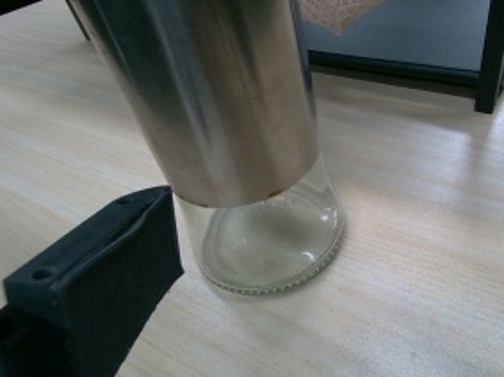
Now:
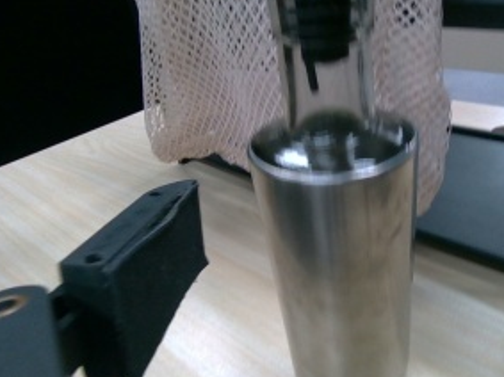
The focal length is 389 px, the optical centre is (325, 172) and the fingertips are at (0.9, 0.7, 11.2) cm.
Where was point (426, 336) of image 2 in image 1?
[363, 163]
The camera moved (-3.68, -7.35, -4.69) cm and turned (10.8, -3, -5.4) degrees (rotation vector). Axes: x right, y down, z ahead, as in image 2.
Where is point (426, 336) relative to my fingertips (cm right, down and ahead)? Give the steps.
In image 1: (363, 163)
Lens distortion: small
Corrected for the turn = (363, 163) rotated by (-10.8, 3, 5.4) degrees = (382, 242)
Parallax in y = 242 - 336 = -94 px
Pixels from centre = 242 - 172 = 70 px
Depth = (focal length * move down - pixels from centre * move ahead) / parallax = (389 * (-7.35) - 70 * (-4.69)) / (-94) = (-2859.15 - (-328.3)) / (-94) = -2530.85 / (-94) = 26.9 cm
Right of the camera ≈ 7.1 cm
Down from the camera ≈ 11.5 cm
From the fingertips = (right, down, depth) - fingertips = (7.1, 11.5, 26.9) - (0.9, 0.7, 11.2) = (6.2, 10.8, 15.7) cm
Between the fingers? no
